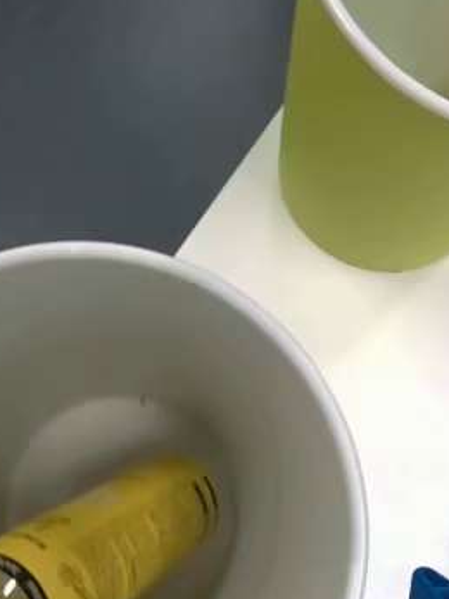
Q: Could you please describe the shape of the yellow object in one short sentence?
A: The yellow object is shaped like a cylinder.
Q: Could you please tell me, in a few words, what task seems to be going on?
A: Putting objects into cups
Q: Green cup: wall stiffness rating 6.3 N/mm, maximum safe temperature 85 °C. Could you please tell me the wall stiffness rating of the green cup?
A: The green cup's wall stiffness rating is 6.3 N/mm.
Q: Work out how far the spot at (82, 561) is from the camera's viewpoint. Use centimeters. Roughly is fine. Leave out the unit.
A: 28
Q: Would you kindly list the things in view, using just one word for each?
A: Cups, cylinder, surface
